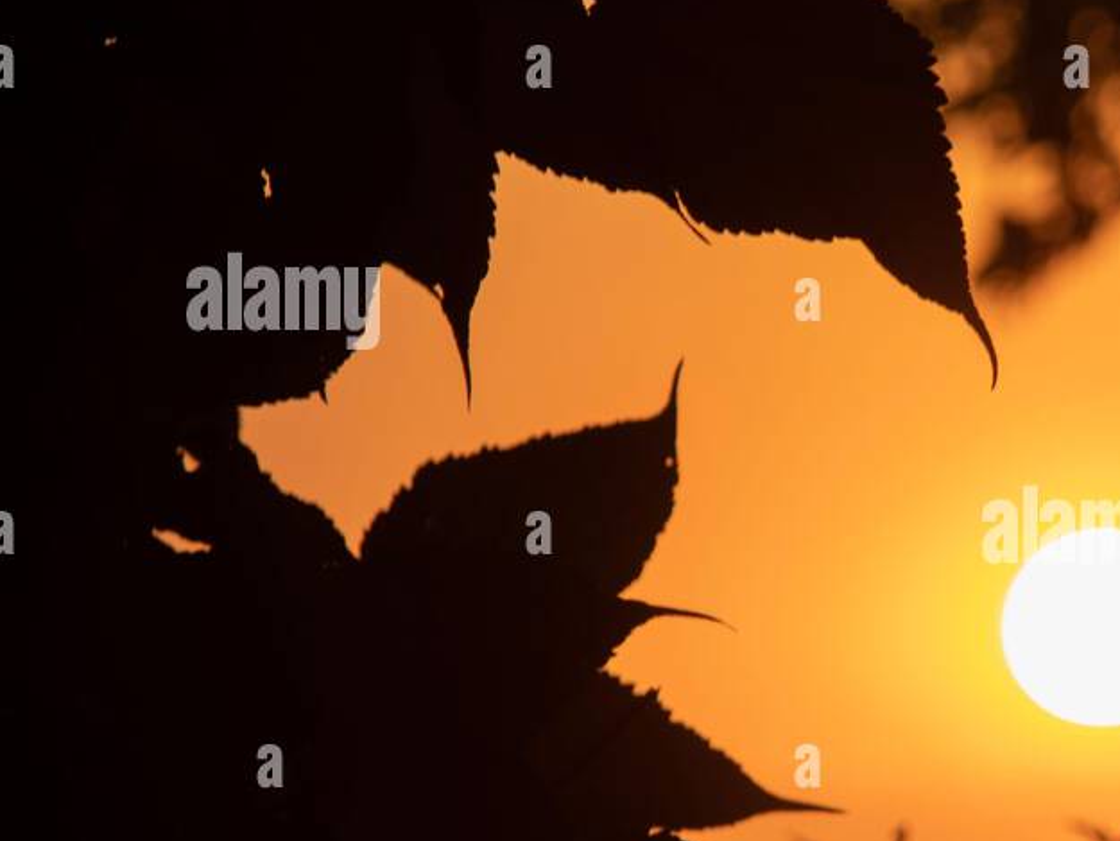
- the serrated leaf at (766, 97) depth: 68.5 cm
